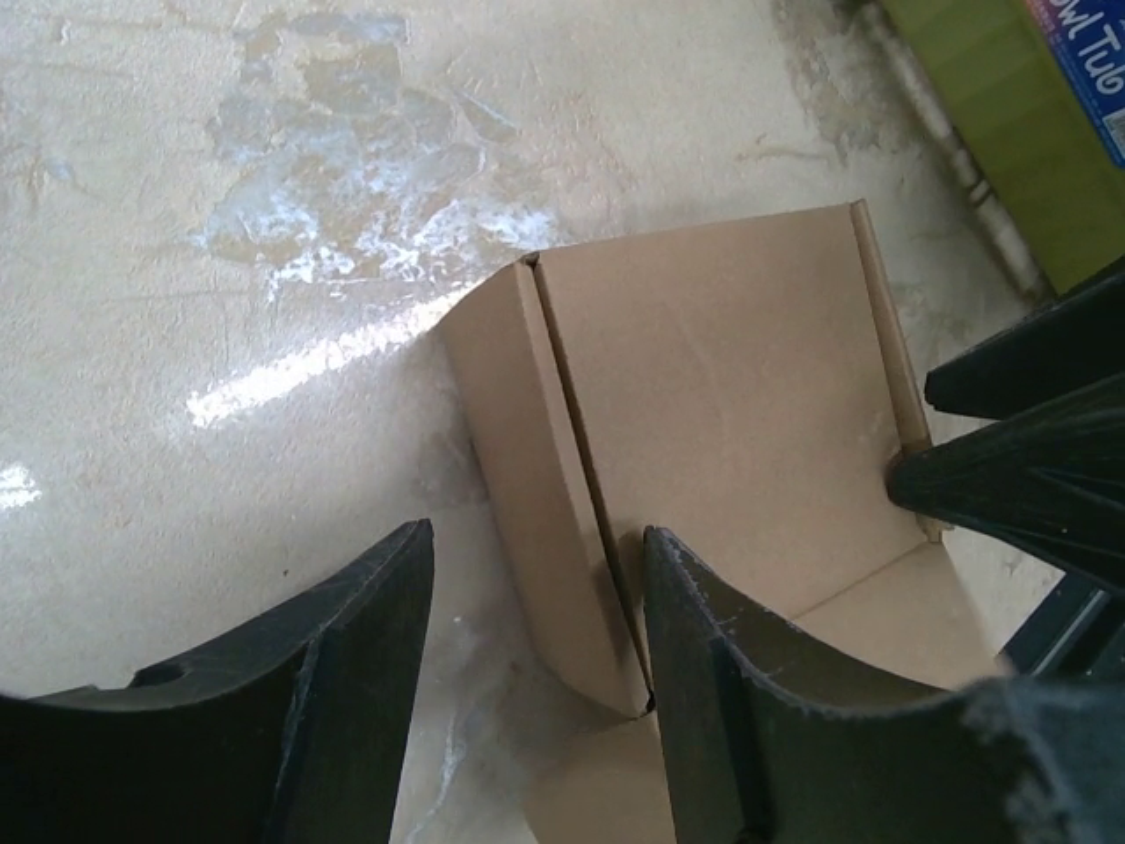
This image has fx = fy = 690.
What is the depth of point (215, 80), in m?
0.18
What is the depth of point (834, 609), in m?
0.17
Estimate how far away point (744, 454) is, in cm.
16.6
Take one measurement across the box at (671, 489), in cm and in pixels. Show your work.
True size: about 12.2 cm
Edges: (503, 536), (924, 420)
Apparent size = sqrt((924 - 503)^2 + (536 - 420)^2) = 437 px
